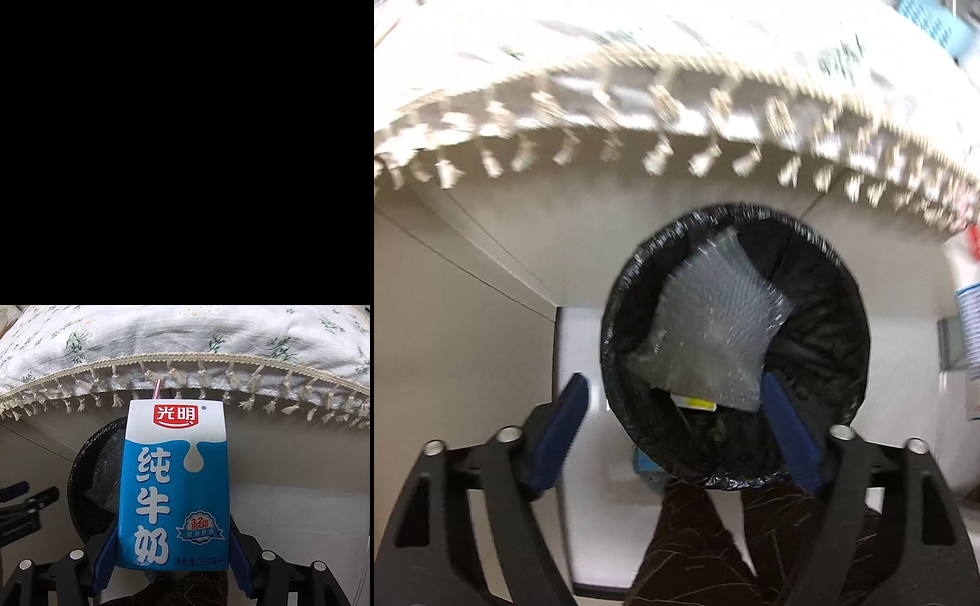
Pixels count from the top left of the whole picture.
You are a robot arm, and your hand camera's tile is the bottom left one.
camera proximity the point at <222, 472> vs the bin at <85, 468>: point at <222, 472>
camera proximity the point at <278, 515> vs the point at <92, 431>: point at <92, 431>
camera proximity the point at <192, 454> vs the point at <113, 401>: point at <192, 454>
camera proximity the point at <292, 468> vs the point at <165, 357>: point at <165, 357>
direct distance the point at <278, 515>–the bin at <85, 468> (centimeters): 87.7
